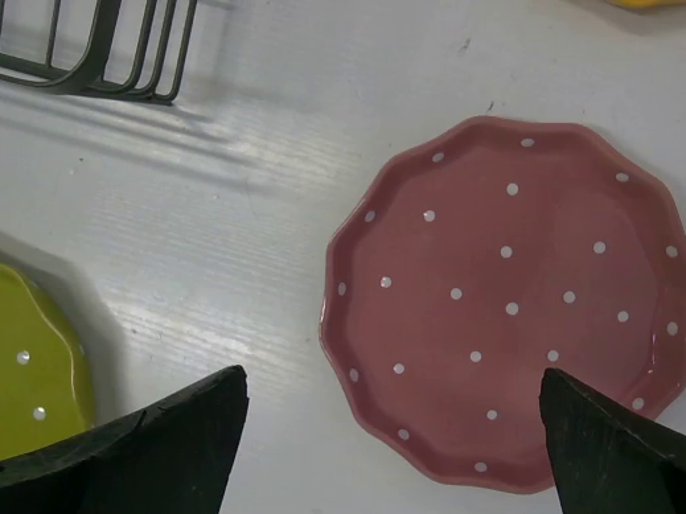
<question>Suppose a robot must pull the pink plate near (509, 250), not push it, so it lines up with the image centre. Which side of the pink plate near (509, 250) should the gripper hold, left or right?</question>
<answer>left</answer>
<question>Should a person facing the camera turn left to look at the dish rack near (33, 69)?</question>
<answer>no</answer>
